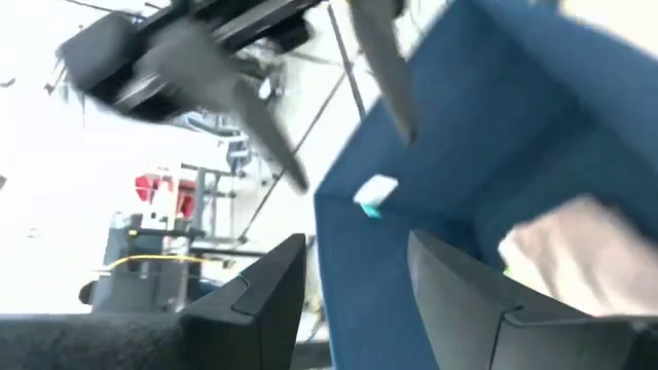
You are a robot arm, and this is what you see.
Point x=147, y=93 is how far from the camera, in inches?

6.9

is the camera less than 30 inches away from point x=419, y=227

yes

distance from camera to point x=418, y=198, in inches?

16.5

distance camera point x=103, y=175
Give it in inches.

169.5

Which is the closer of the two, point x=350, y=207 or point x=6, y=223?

point x=350, y=207

